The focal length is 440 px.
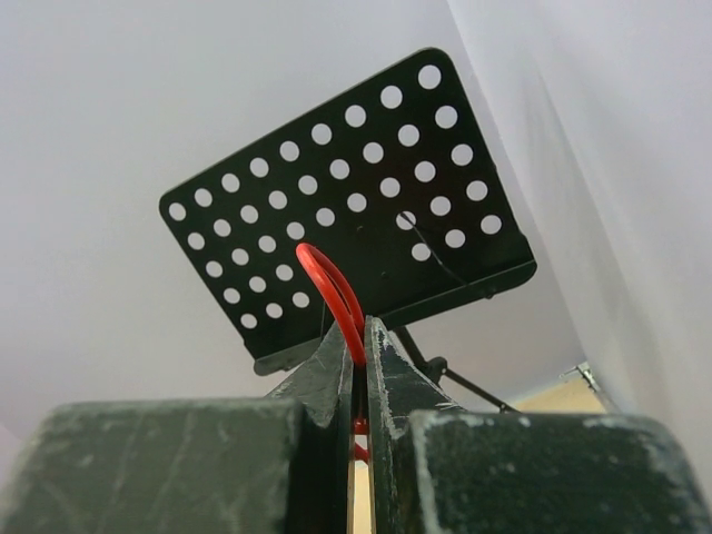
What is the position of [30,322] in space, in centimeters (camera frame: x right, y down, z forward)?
(-66.7, 9.6, 86.3)

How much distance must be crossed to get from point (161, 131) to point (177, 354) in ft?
1.451

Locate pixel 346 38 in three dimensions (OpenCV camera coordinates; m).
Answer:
(-0.028, -0.364, 0.672)

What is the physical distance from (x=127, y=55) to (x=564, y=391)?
3.245 feet

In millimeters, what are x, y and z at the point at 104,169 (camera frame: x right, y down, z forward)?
(-450, -179, 747)

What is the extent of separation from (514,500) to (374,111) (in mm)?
471

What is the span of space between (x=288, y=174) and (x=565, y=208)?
38.5 cm

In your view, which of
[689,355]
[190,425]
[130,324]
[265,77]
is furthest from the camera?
[130,324]

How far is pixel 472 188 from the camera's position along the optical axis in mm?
478

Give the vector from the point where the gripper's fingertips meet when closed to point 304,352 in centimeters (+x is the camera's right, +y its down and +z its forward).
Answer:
(-8.0, 8.7, 43.9)

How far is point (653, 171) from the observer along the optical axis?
36.9 cm

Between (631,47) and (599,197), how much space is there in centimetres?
19.4

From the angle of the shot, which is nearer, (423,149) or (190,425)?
(190,425)

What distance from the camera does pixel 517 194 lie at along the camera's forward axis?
2.606 feet

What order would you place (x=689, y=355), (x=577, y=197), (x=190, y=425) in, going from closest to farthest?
(x=190, y=425)
(x=689, y=355)
(x=577, y=197)

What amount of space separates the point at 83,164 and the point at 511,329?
84.6cm

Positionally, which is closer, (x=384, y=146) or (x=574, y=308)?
(x=384, y=146)

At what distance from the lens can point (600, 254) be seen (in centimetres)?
56.8

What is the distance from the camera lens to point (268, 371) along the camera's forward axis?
1.978ft

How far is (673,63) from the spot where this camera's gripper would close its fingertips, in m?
0.305

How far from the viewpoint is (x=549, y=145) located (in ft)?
1.827

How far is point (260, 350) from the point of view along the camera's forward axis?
2.038 feet

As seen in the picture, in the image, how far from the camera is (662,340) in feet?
1.629

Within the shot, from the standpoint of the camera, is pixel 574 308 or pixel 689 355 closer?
pixel 689 355

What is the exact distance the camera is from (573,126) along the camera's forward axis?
1.545 feet

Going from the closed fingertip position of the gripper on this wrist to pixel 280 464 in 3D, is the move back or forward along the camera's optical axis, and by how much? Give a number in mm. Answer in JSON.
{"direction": "back", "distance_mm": 117}

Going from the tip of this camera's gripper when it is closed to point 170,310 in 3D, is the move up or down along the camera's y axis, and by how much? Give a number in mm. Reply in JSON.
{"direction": "down", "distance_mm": 55}
